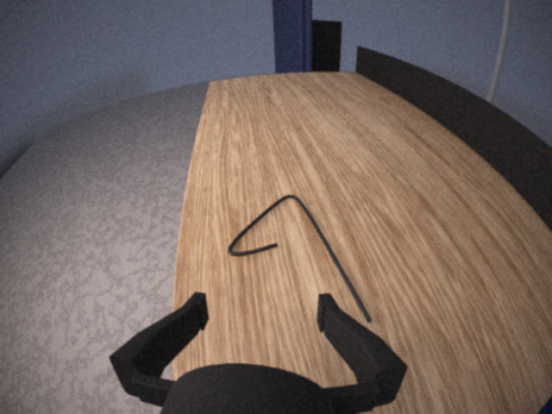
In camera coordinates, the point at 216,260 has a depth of 36 centimetres.
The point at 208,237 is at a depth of 40 centimetres.
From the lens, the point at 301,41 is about 125 centimetres away.
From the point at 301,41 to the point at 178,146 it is 147 centimetres.
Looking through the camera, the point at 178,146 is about 216 centimetres away.
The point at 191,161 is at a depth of 57 centimetres.
